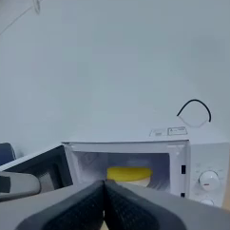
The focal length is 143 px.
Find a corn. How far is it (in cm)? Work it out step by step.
Location: (129, 173)
Endpoints: (106, 174), (151, 174)
Size in the image = 151 − 106 = 45 px
Actual size ≈ 15.0 cm
Depth = focal length × actual size ÷ size in the image = 143 × 15.0 ÷ 45 = 47.7 cm
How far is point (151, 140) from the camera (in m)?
0.302
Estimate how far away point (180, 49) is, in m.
0.710
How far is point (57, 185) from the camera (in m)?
0.362
